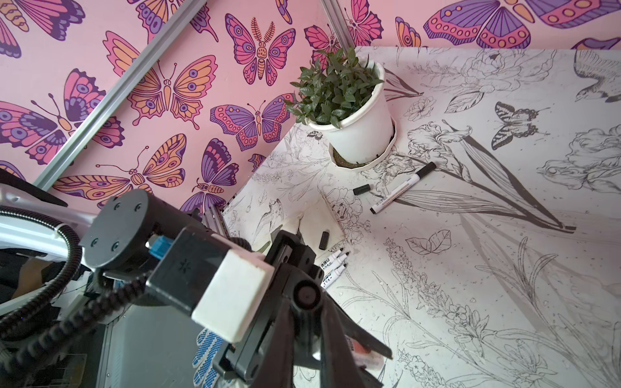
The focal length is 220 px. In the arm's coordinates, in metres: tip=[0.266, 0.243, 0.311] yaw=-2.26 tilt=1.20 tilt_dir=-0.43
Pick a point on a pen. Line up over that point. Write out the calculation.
Pen: pixel (339, 260)
Spot straight below the gripper: (425, 349)
Offset right in the picture ~ -0.105 m
Offset up in the picture ~ 0.132 m
Picture right, in the arm's axes = (cos(yaw), sin(yaw)) = (cos(-2.26), sin(-2.26)) = (-0.636, -0.772)
Picture up, in the arm's axes = (-sin(yaw), cos(yaw)) = (0.772, -0.636)
Move = offset right * picture right + offset up * picture up = -0.105 * (-0.636, -0.772) + 0.132 * (0.772, -0.636) = (0.169, -0.003) m
Target = tip + move = (0.266, 0.243) + (0.169, -0.003) = (0.435, 0.240) m
Distance to move = sqrt(0.169**2 + (-0.003)**2) = 0.169 m
Lined up before moving (within 0.02 m)? 0.169 >= 0.02, so no
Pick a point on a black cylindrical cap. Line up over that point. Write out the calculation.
Black cylindrical cap: pixel (430, 166)
Spot straight below the gripper: (425, 349)
Offset right in the picture ~ 0.093 m
Offset up in the picture ~ 0.253 m
Picture right, in the arm's axes = (cos(yaw), sin(yaw)) = (cos(-2.26), sin(-2.26)) = (-0.636, -0.772)
Picture up, in the arm's axes = (-sin(yaw), cos(yaw)) = (0.772, -0.636)
Move = offset right * picture right + offset up * picture up = 0.093 * (-0.636, -0.772) + 0.253 * (0.772, -0.636) = (0.136, -0.233) m
Target = tip + move = (0.266, 0.243) + (0.136, -0.233) = (0.402, 0.010) m
Distance to move = sqrt(0.136**2 + (-0.233)**2) = 0.270 m
Lined up before moving (within 0.02 m)? 0.270 >= 0.02, so no
